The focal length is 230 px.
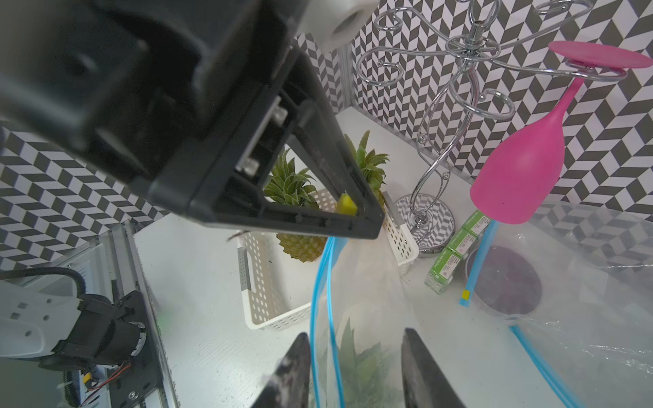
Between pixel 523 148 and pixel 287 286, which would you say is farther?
pixel 287 286

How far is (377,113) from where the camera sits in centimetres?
71.8

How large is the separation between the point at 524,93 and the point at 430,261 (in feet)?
1.049

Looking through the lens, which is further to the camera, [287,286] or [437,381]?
[287,286]

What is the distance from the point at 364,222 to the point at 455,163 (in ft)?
1.883

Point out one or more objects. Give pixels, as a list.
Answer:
- blue zip strip [320, 283]

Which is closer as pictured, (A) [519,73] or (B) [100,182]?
(A) [519,73]

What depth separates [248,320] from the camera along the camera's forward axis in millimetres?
349

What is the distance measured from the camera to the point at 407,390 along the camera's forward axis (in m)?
0.075

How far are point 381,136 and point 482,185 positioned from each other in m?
0.463

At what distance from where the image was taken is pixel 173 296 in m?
0.473

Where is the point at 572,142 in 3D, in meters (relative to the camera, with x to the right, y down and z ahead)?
(0.387, -0.106, 0.376)

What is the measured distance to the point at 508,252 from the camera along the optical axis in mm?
384

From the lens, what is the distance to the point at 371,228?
11.6 centimetres

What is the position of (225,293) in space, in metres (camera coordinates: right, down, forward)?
(-0.227, 0.157, 0.464)

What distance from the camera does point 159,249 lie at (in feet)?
1.784

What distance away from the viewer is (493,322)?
36.8 cm

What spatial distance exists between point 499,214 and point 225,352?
0.474 m
